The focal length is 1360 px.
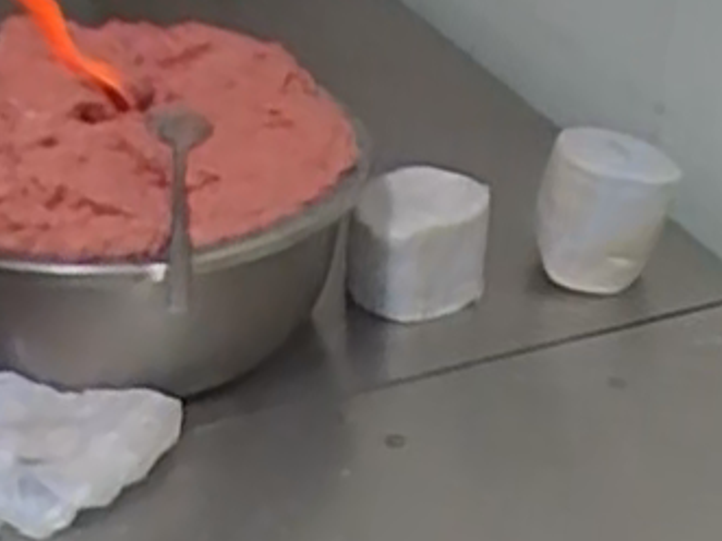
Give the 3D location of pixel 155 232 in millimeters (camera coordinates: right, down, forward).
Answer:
(-107, -20, 722)

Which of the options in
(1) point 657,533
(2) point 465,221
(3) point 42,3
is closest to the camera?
(1) point 657,533

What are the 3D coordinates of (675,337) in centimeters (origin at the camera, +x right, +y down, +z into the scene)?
(19.6, 4.1, 84.0)

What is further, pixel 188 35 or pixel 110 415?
pixel 188 35

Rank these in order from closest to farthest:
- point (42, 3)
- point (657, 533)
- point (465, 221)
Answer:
point (657, 533), point (42, 3), point (465, 221)

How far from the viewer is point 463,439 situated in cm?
77.1

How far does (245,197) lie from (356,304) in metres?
0.179

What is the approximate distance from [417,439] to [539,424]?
0.232 feet

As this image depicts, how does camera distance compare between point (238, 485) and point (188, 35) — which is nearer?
point (238, 485)

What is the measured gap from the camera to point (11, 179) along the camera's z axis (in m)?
0.739

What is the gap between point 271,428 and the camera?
792mm

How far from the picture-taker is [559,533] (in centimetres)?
70.2

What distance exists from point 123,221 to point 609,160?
0.336 meters

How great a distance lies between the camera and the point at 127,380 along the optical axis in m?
0.761

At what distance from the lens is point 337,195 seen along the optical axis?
76.0 cm

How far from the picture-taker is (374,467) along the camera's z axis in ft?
2.511

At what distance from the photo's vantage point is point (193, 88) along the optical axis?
0.862 meters

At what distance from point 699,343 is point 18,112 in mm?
426

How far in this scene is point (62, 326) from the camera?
0.758 meters

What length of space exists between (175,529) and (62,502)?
63 mm

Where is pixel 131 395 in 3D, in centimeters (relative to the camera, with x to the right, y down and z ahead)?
(-12.5, 6.9, 75.1)

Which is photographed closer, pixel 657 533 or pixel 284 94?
pixel 657 533

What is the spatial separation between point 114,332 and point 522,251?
0.338m
